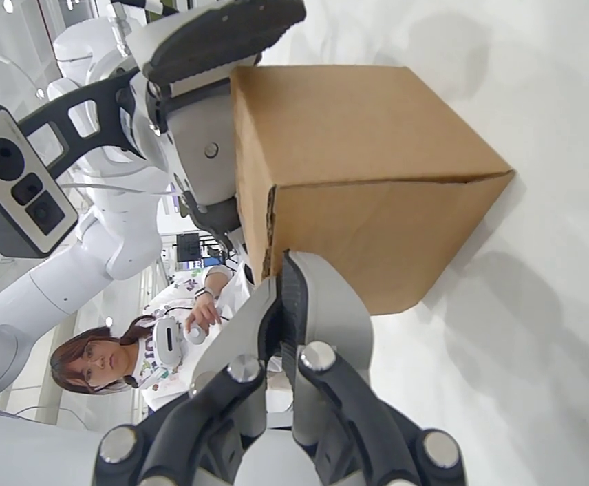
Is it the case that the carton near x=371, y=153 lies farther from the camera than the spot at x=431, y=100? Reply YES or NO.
NO
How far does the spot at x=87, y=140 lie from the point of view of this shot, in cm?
about 20.6 cm
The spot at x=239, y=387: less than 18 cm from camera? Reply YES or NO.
YES
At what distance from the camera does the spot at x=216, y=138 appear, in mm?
about 172 mm
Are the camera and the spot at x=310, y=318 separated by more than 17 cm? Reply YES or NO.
NO
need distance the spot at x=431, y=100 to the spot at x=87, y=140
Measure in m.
about 0.198 m
